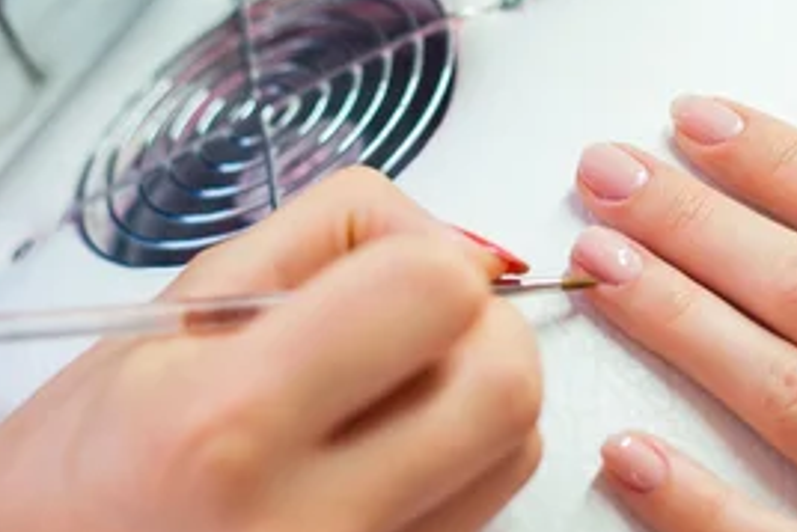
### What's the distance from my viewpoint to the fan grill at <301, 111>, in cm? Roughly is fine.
59

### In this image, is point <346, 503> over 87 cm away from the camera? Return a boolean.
False

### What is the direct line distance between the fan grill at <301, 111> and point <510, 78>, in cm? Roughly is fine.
6

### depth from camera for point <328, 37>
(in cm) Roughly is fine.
60

